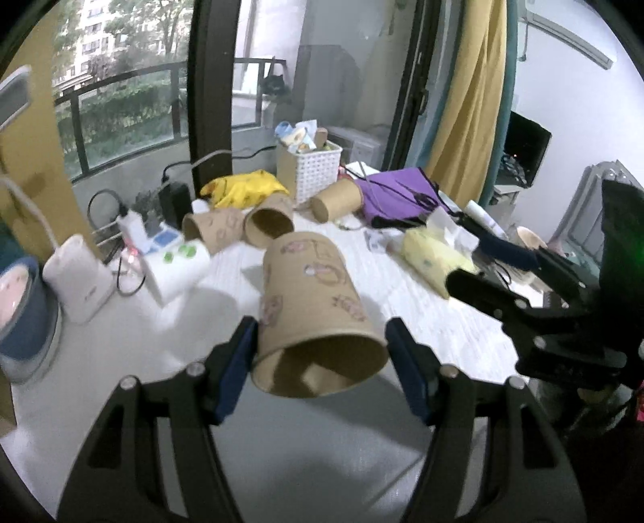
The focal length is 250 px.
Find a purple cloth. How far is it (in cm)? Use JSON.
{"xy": [401, 196], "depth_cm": 47.2}
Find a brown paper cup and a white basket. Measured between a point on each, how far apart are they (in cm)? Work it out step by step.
Brown paper cup: at (318, 345), depth ≈ 14.5 cm
White basket: at (307, 173), depth ≈ 41.3 cm
Gap across the image ≈ 20.5 cm
Depth gap = 41.3 − 14.5 = 26.8 cm
Straight-line distance = √(gap across the image² + depth gap²) = √(20.5² + 26.8²) = 33.7 cm
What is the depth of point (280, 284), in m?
0.12
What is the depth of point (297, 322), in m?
0.09
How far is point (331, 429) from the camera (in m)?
0.19
